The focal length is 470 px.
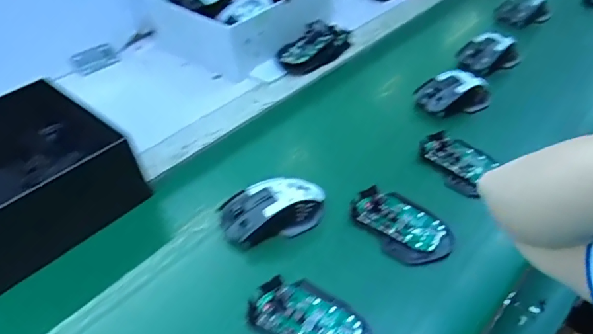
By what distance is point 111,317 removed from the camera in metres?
0.46

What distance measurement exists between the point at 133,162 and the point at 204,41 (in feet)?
0.94

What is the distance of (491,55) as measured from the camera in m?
0.69

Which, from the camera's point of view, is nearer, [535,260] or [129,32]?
[535,260]

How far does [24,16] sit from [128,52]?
154mm

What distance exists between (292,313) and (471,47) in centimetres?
51.0

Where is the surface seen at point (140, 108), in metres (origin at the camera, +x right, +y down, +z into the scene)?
(-0.250, -0.093, 0.806)

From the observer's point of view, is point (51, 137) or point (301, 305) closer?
point (301, 305)

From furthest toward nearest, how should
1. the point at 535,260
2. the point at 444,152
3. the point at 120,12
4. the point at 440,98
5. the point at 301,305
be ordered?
1. the point at 120,12
2. the point at 440,98
3. the point at 444,152
4. the point at 301,305
5. the point at 535,260

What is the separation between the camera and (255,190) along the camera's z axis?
1.692 ft

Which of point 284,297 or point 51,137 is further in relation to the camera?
point 51,137

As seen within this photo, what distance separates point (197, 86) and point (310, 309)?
1.485 feet

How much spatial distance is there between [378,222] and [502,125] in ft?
1.11

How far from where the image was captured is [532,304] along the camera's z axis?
1.386 ft

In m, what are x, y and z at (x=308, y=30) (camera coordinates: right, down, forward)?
(0.022, -0.219, 0.772)

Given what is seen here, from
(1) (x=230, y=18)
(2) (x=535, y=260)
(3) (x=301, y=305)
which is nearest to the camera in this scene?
(2) (x=535, y=260)

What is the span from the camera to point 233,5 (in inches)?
28.90

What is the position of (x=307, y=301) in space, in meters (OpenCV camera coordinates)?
(0.011, 0.127, 0.439)

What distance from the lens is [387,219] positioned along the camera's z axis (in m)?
0.50

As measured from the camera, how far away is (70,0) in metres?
0.81

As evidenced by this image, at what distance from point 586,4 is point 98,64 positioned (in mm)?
841

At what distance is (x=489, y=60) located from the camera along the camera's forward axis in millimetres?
687

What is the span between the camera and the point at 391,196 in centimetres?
51.8
